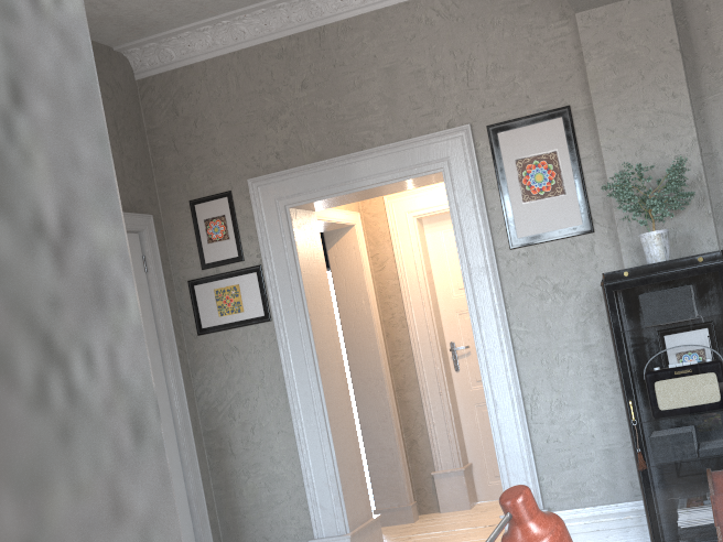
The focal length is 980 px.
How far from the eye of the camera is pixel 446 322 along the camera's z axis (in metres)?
7.35

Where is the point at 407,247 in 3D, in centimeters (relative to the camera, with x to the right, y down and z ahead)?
(34, -18, 728)

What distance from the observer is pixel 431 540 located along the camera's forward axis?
6313 millimetres

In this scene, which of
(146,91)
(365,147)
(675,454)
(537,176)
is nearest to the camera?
(675,454)

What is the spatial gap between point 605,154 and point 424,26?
127 centimetres

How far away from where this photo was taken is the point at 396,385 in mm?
7324

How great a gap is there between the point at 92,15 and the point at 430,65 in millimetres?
1787

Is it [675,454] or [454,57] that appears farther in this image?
[454,57]

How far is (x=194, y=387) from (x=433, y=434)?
2087mm

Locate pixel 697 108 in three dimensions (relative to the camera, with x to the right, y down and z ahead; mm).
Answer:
(1685, -821, 4808)

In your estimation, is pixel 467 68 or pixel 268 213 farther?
pixel 268 213

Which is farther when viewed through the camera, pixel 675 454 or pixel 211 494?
pixel 211 494

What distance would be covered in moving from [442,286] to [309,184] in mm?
2090

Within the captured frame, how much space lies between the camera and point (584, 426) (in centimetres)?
502

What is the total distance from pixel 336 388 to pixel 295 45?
6.48ft

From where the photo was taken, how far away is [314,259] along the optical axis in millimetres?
5837

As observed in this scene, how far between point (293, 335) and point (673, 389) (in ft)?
7.38

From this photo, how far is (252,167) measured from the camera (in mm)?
5734

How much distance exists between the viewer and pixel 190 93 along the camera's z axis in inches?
232

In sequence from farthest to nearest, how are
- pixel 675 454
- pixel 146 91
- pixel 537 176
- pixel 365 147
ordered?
pixel 146 91 > pixel 365 147 > pixel 537 176 > pixel 675 454

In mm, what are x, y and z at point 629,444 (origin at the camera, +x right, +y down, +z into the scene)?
(1389, 900, 4933)

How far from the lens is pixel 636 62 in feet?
15.5

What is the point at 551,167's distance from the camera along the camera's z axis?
5.08 metres
